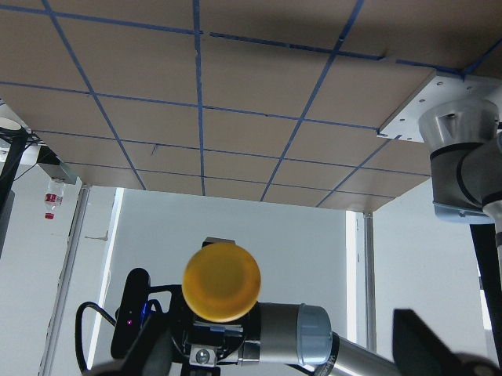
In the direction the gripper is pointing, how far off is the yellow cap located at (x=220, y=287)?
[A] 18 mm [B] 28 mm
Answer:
B
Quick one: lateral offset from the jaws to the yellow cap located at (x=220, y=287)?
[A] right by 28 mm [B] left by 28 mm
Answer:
B
